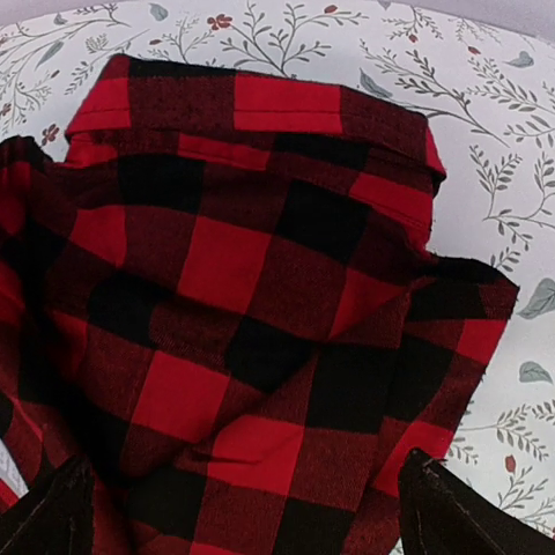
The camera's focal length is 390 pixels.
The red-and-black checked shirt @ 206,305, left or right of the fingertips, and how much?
1.7 centimetres left.

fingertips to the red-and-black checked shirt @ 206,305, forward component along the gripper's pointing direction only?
About 10.0 centimetres.

